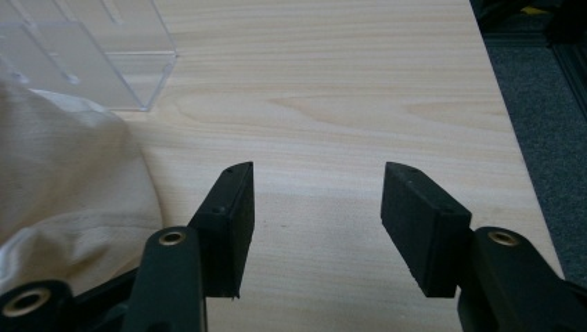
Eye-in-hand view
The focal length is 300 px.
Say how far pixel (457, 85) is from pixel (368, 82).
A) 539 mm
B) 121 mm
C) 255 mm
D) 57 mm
D

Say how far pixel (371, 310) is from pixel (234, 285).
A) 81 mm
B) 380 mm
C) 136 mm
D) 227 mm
A

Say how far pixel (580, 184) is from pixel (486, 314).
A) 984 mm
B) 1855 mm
A

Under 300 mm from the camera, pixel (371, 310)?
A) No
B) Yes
B

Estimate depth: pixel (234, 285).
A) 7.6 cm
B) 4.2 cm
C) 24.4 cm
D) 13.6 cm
A

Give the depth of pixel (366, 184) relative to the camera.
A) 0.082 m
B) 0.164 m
B

